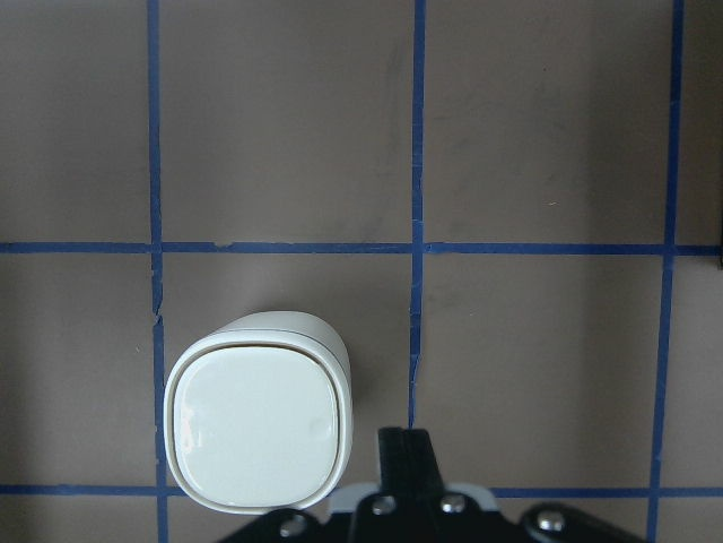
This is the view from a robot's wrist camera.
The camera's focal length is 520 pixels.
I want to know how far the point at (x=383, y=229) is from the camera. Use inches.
19.3in.

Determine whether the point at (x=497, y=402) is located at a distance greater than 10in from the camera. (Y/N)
Y.

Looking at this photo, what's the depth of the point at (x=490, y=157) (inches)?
19.1in.

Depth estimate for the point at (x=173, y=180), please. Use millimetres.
482mm.

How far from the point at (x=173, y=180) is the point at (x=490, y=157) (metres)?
0.294m.

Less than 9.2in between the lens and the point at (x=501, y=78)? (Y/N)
N.

